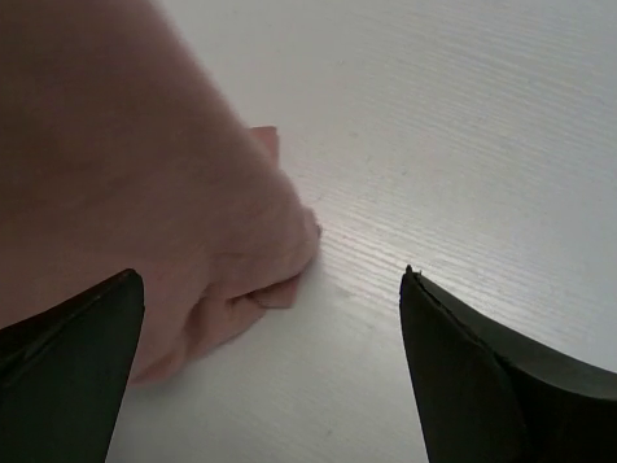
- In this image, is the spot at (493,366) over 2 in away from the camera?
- Yes
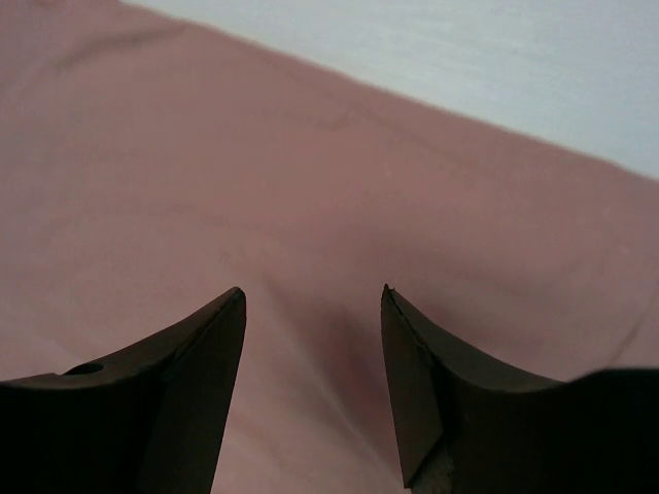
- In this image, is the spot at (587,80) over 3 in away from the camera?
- Yes
